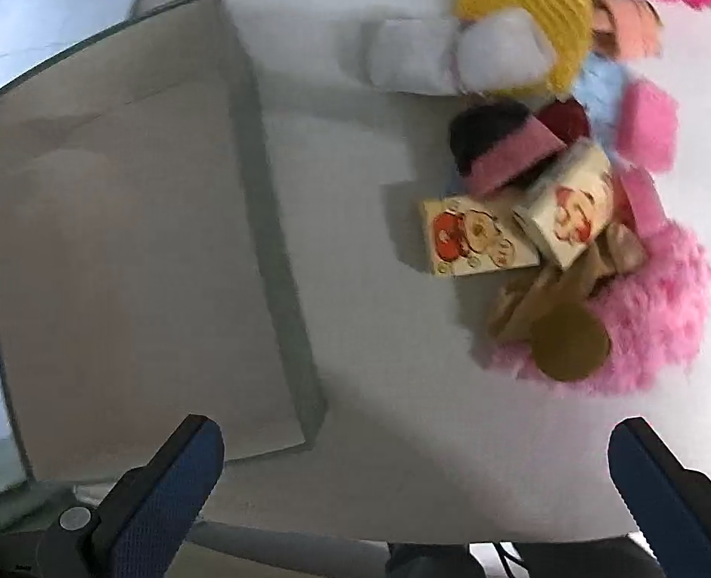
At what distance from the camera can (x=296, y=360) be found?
263 millimetres

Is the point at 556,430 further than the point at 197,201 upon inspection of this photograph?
Yes

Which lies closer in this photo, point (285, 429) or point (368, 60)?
point (285, 429)

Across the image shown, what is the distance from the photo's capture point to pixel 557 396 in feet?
1.014

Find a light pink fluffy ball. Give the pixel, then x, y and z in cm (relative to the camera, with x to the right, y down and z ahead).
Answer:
(650,314), at (17.9, 1.6, 24.3)

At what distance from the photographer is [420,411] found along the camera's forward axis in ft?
1.033

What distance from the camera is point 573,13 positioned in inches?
10.75

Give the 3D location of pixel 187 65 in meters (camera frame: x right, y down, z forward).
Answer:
(-0.133, -0.169, 0.313)

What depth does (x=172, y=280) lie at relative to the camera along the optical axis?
23.3cm

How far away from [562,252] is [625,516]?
0.228 m

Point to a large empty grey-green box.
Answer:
[30,253]

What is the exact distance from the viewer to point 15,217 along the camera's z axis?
24.6cm

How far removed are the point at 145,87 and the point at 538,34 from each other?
29.3 cm

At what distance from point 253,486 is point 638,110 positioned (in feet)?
1.342

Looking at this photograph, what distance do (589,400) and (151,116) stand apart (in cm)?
34.9

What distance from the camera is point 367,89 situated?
1.079 feet

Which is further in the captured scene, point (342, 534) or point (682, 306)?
point (342, 534)

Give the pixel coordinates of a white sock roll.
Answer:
(448, 60)

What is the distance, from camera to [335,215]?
0.325 m

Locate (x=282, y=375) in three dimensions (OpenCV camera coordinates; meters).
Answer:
(-0.036, 0.042, 0.226)
